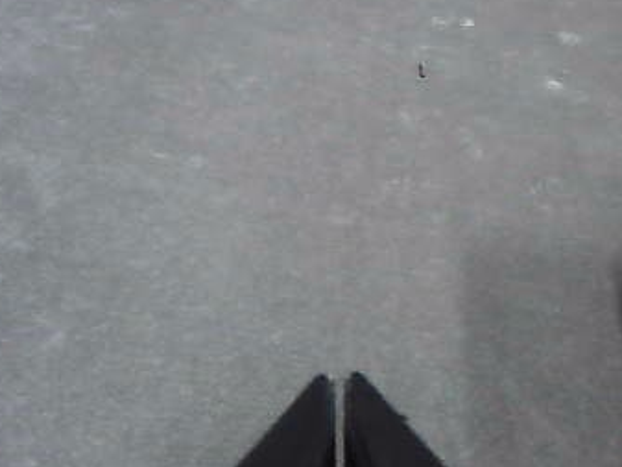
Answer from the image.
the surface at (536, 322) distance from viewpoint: 31.9 centimeters
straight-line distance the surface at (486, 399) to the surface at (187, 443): 10.1 centimeters
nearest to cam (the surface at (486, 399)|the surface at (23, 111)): the surface at (486, 399)
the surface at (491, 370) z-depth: 29.7 centimeters
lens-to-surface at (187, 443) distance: 25.9 centimeters
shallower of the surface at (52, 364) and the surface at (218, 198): the surface at (52, 364)
